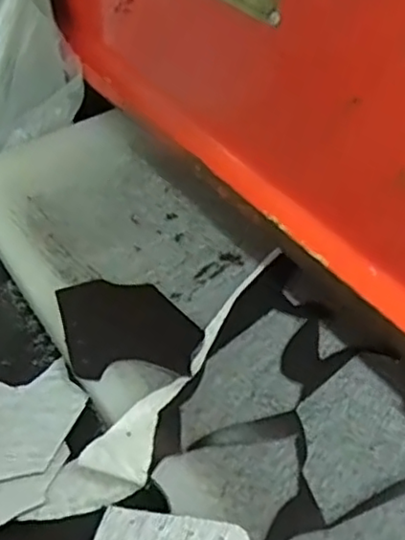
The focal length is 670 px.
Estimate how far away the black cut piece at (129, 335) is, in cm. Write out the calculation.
Endpoints: (63, 332), (203, 332)
True span ≈ 11.6 cm
Span in the image = 203 - 63 = 140 px
Depth = focal length * true span / span in the image = 670 * 11.6 / 140 = 55.5 cm
